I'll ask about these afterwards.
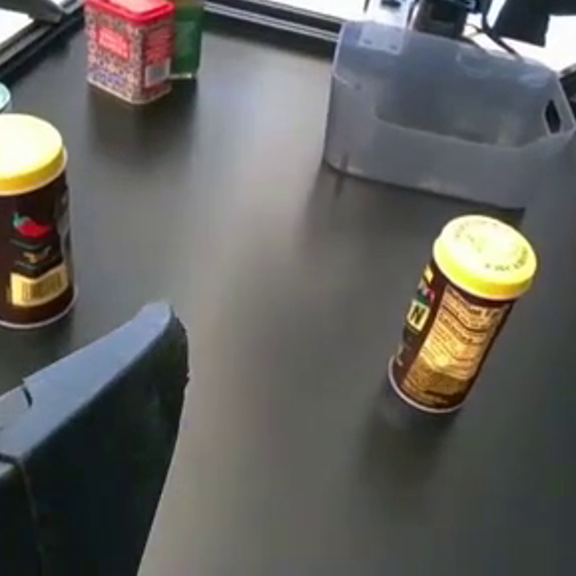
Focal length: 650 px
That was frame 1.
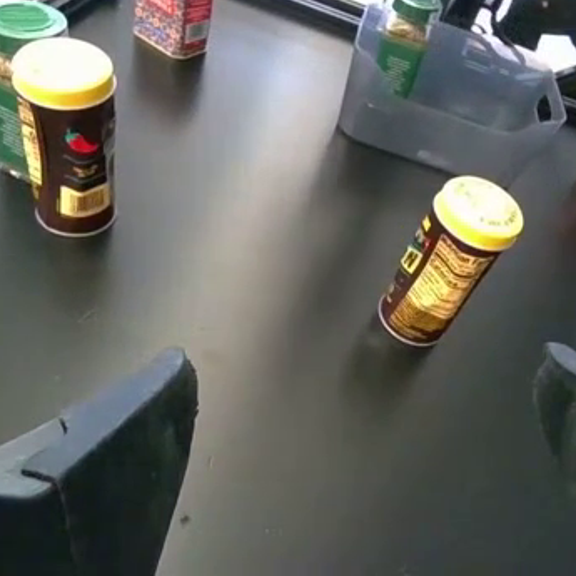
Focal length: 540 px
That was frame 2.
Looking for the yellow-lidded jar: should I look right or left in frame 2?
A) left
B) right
B) right
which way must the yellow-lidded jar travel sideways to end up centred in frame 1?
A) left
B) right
A) left
